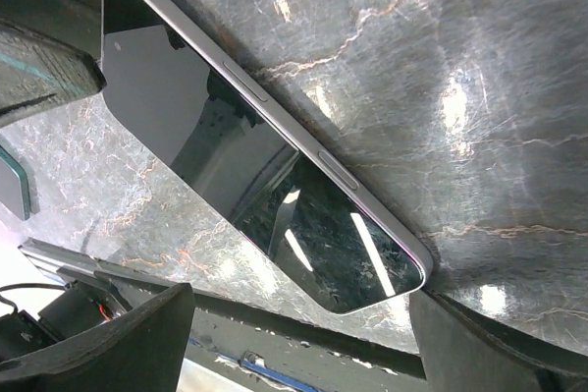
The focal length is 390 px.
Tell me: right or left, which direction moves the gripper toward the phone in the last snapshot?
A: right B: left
B
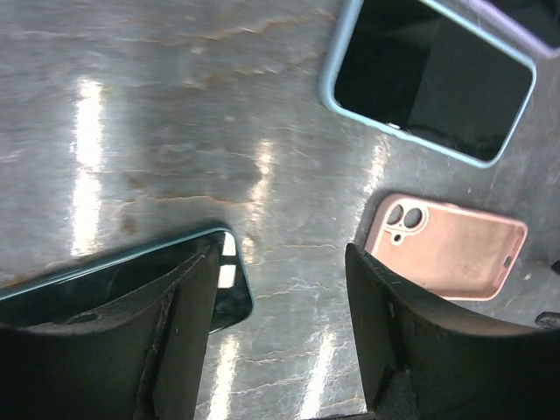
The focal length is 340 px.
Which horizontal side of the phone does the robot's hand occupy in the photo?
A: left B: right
A
